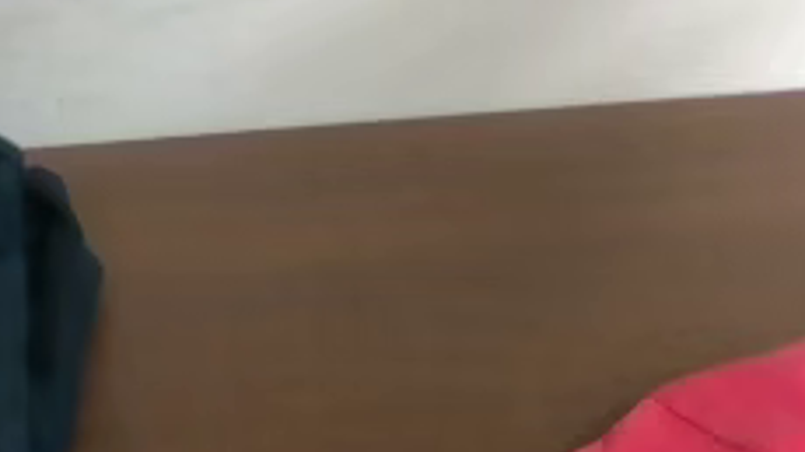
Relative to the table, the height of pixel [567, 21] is 5 centimeters.
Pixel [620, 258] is 0 centimeters above the table.
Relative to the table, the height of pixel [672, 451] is 2 centimeters.
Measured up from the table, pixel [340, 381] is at 0 centimeters.
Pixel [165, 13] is 7 centimeters above the table.
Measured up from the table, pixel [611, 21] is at 5 centimeters.
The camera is 25 centimeters above the table.
